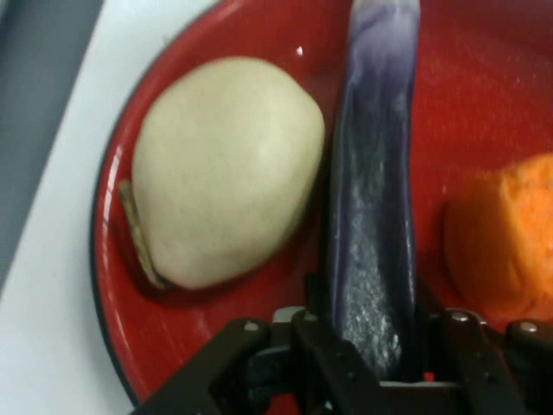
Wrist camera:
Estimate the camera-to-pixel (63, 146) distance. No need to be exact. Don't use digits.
Twenty-six centimetres
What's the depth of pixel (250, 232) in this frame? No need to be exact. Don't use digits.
Nineteen centimetres
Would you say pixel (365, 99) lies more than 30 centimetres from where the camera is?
No
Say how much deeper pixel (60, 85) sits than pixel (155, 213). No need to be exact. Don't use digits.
Eight centimetres
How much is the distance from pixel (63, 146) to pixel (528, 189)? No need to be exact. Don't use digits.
Twenty-one centimetres
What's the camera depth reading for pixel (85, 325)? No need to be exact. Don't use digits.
Twenty-four centimetres
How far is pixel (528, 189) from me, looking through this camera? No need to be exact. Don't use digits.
Eighteen centimetres
